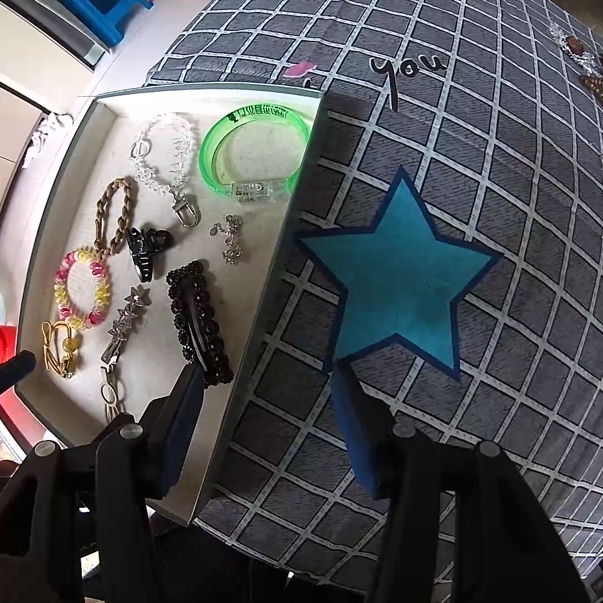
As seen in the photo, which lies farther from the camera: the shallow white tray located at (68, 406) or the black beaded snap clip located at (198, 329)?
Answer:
The shallow white tray
